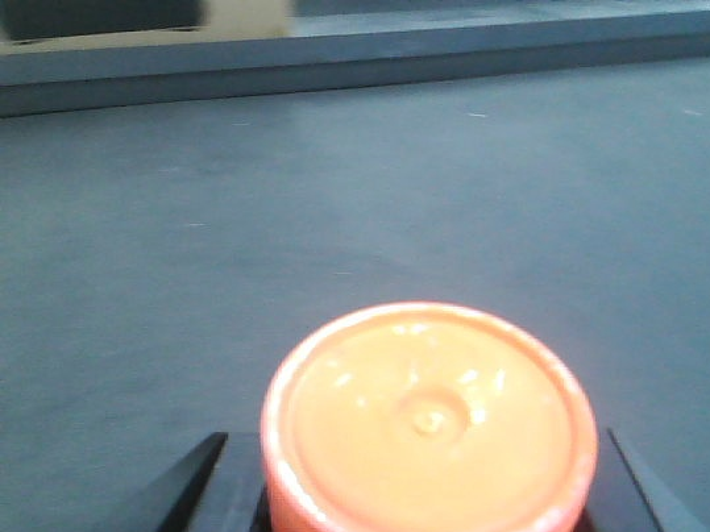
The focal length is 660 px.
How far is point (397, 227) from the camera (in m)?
0.677
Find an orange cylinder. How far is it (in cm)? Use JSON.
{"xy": [428, 437], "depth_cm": 9.5}
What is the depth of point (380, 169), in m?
0.760
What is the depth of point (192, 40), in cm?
81.9
